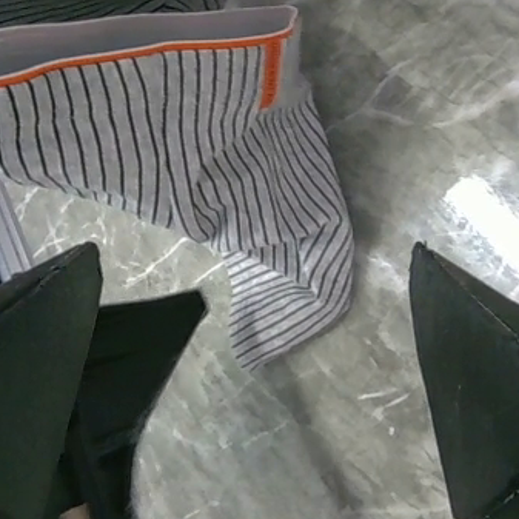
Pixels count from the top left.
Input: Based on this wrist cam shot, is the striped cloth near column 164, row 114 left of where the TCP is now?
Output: Yes.
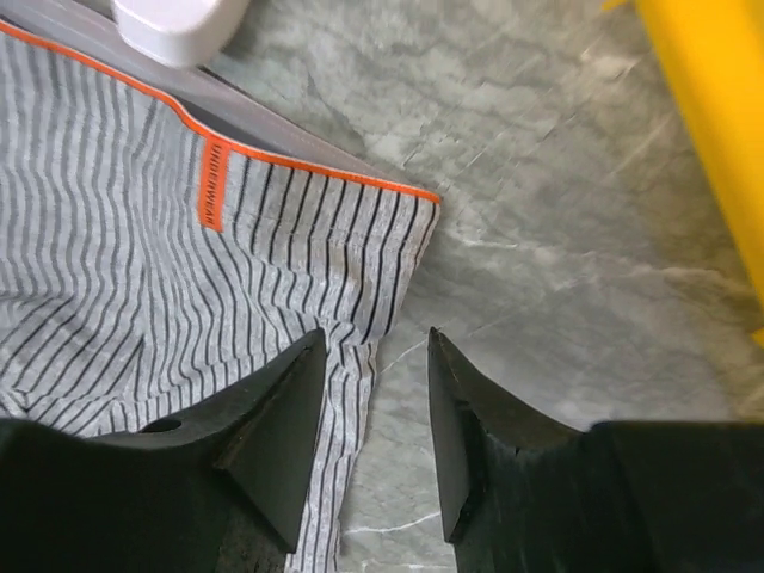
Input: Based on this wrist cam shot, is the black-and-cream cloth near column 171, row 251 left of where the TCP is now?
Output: Yes.
